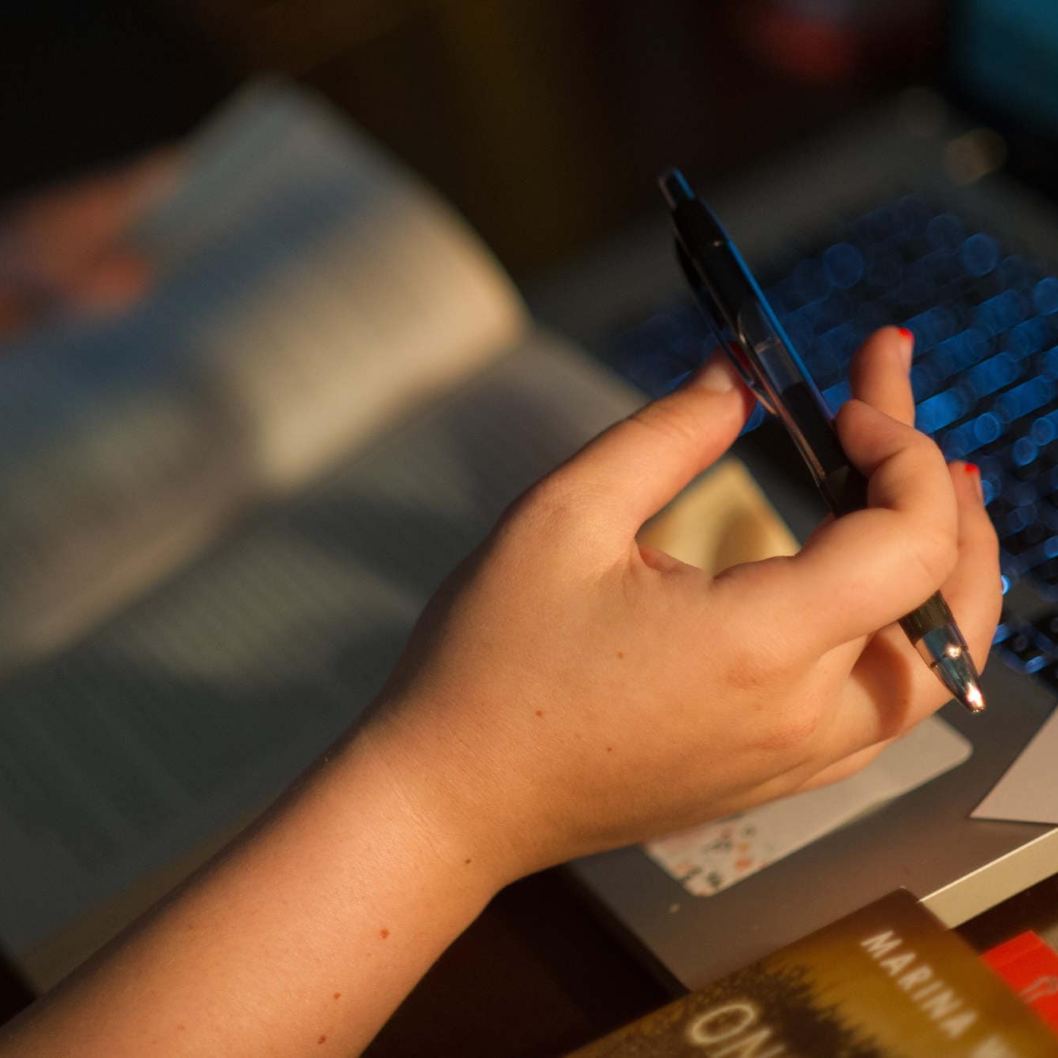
Looking at this picture, how long is the pen seen at (797, 402) in mm? Leave out the unit.
Answer: 130
I need the width of the pen clip. In mm, please. Leave out the unit.
Answer: 6
How big is the pen clip along its longest side in mm? Leave out the unit.
Answer: 44
Which one is more in the foreground, the pen clip or the open book seen at (171, 529)?
Answer: pen clip
the book page seen at (129, 421) vs the pen seen at (797, 402), which is further away
Answer: book page
